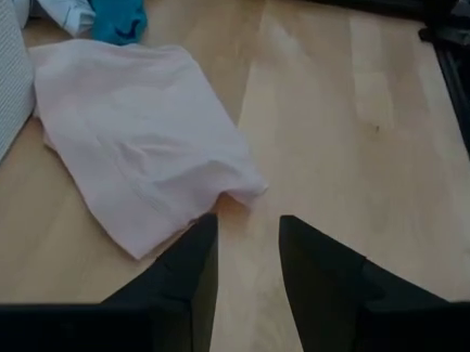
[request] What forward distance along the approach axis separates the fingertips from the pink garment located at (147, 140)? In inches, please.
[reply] 8.4in.
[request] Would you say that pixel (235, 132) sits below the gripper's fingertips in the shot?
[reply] No.
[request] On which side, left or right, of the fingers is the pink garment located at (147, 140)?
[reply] That's left.
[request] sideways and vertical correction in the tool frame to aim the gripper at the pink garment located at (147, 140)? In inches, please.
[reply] The gripper should go 3.0in to the left and 1.0in down.
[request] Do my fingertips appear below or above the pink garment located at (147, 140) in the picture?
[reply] The fingertips appear below the pink garment located at (147, 140) in the picture.
